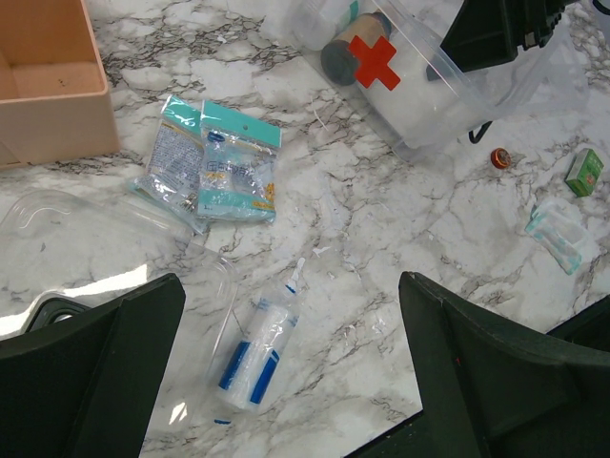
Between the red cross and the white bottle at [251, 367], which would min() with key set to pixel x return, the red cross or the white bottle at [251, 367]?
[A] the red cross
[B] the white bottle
B
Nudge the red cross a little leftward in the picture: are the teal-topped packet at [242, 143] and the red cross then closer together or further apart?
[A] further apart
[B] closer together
B
